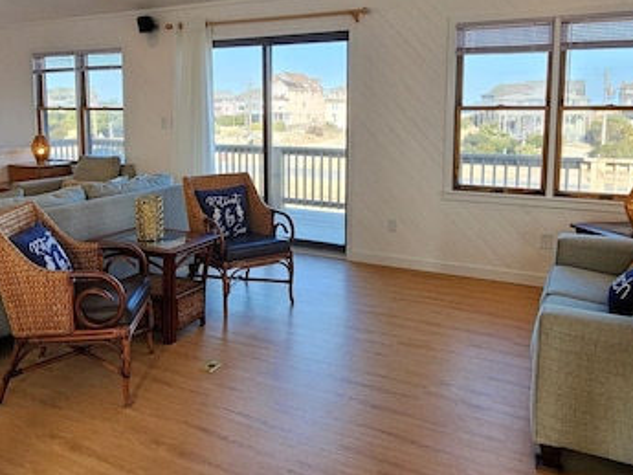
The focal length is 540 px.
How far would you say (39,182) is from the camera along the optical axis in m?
5.45

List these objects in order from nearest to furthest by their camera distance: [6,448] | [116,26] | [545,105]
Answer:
[6,448], [545,105], [116,26]

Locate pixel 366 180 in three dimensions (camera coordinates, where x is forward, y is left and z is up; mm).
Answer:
(4943, -458, 541)

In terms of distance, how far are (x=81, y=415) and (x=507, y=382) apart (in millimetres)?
2133

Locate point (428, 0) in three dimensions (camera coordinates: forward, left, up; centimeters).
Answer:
(438, -95, 202)

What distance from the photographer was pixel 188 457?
2.32 m

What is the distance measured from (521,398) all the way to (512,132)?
95.6 inches

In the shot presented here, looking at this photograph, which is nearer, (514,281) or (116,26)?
(514,281)

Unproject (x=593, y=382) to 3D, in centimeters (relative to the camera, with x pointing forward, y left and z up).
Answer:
(210, -104, -53)

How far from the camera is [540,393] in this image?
2.18 meters

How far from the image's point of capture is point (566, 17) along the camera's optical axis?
3990 millimetres

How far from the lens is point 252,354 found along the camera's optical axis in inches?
127

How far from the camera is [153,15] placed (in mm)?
5606

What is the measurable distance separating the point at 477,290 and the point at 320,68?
2511mm

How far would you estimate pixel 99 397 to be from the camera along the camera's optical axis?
2.77 m

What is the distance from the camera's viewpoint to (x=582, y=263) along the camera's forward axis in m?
3.22

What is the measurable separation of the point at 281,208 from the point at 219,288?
169 cm

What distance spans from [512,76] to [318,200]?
7.79 feet

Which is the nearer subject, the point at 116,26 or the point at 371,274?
the point at 371,274

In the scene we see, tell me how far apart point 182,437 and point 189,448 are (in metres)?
0.09

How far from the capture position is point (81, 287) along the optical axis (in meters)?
2.82

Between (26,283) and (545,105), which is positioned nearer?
(26,283)

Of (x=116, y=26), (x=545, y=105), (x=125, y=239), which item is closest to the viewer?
(x=125, y=239)
